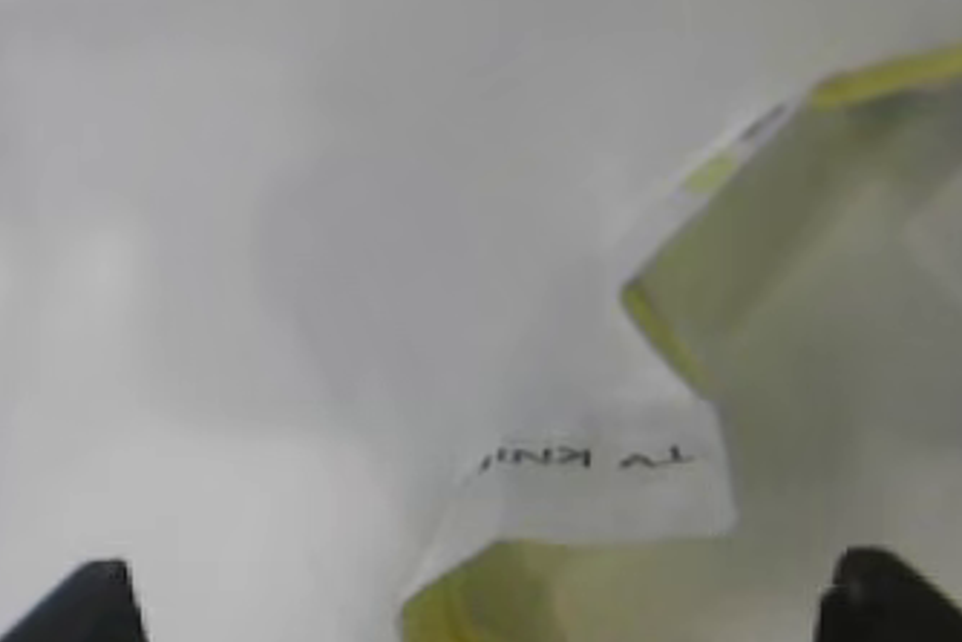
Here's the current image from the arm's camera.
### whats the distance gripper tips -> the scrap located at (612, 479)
4.5 centimeters

